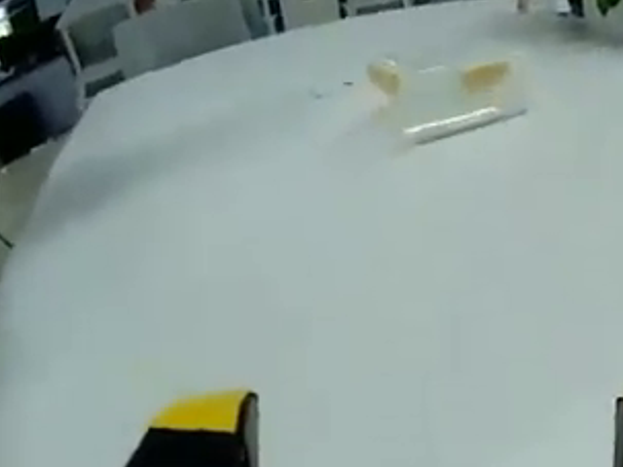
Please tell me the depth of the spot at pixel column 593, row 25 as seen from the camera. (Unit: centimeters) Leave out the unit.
69.8
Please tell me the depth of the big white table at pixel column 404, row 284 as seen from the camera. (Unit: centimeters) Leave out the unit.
28.1
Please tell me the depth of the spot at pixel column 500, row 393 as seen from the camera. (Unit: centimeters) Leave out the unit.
20.0
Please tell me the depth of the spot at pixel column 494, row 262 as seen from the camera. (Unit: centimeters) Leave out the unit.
27.5
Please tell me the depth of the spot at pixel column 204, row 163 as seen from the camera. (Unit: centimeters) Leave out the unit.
50.3
